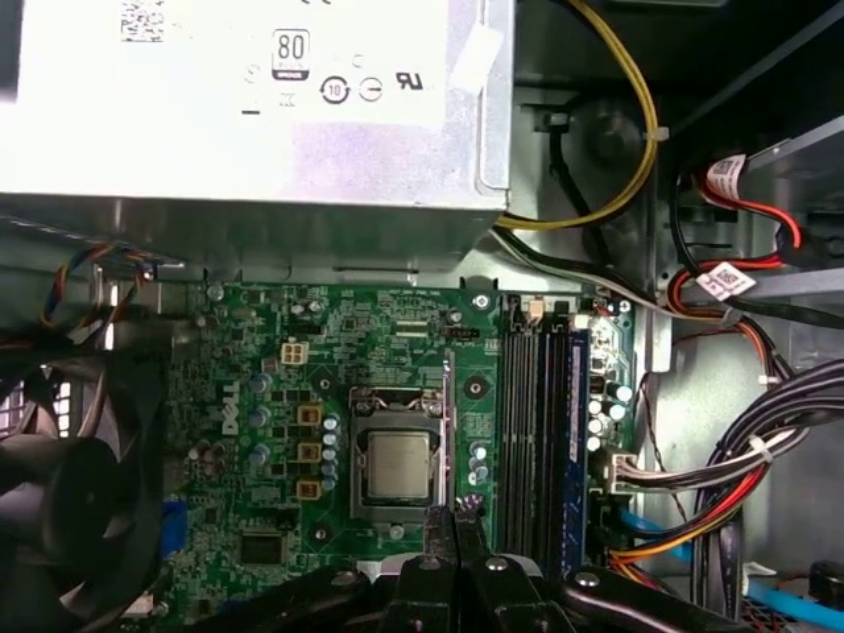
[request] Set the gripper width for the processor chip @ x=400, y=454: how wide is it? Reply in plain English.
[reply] 3 cm, roughly.
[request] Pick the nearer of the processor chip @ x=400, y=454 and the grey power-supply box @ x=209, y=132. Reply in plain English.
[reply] The grey power-supply box is closest.
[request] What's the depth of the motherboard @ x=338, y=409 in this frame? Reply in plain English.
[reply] Maybe 26 cm.
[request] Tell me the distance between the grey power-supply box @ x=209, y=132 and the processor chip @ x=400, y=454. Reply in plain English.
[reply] That's roughly 18 cm.
